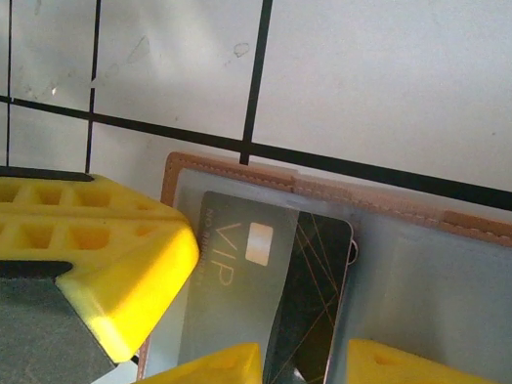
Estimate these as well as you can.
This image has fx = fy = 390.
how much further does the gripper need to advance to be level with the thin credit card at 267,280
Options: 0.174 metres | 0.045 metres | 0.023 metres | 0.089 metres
0.023 metres
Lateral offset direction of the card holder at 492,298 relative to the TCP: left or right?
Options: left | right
right
